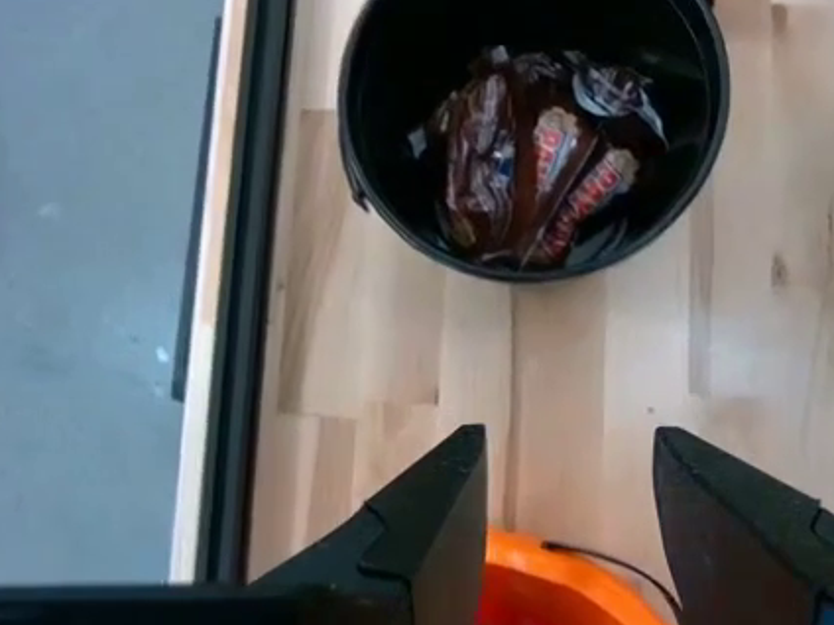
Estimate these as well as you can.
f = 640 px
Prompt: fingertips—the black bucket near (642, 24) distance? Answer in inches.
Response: ~8.9 in

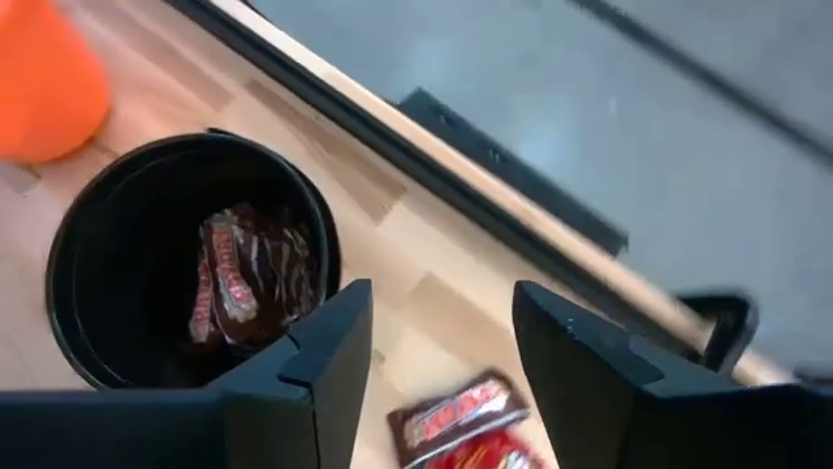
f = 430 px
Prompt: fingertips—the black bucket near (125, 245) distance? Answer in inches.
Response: ~9.4 in

